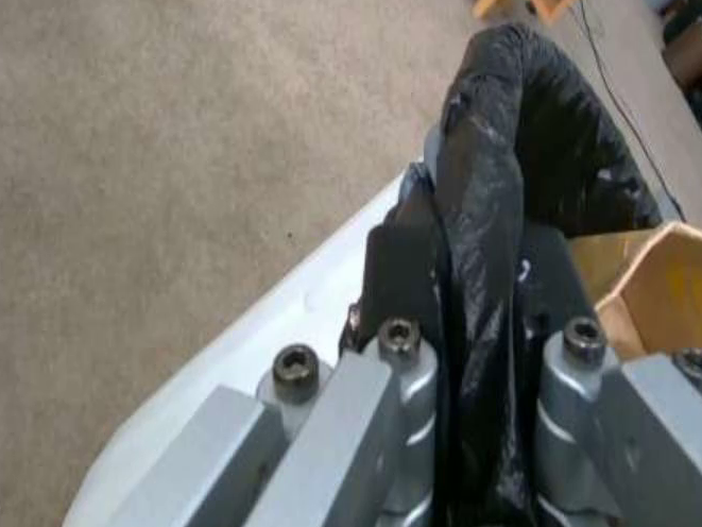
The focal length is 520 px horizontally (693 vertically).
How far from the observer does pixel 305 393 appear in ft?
0.295

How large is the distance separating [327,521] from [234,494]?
1.8 cm

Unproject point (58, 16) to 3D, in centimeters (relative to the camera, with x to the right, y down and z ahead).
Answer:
(-34.2, -22.0, 63.7)

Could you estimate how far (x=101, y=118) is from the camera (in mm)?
623

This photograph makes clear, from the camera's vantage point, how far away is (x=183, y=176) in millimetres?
657

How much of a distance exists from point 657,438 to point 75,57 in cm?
69.6

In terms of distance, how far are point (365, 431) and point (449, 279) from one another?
0.041 meters

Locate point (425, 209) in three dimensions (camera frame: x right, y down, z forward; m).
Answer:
(0.018, -0.010, 0.120)

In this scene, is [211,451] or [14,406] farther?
[14,406]

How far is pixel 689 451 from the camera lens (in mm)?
63

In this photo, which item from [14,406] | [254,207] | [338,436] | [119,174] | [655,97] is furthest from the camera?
[655,97]

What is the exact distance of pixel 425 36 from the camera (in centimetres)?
115.6

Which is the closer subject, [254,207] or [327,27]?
[254,207]

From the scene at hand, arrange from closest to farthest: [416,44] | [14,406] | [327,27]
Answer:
[14,406]
[327,27]
[416,44]

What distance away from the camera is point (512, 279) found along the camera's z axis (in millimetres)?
104

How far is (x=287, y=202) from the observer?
0.740 meters

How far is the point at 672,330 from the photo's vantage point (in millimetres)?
223

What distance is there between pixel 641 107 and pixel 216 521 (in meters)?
2.489

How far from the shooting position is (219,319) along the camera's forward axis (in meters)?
0.619

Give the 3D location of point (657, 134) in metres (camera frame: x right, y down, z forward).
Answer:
(1.361, -0.426, 2.108)

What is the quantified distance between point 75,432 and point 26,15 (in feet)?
1.192

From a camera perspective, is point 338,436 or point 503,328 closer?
point 338,436

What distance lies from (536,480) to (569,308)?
0.99 inches
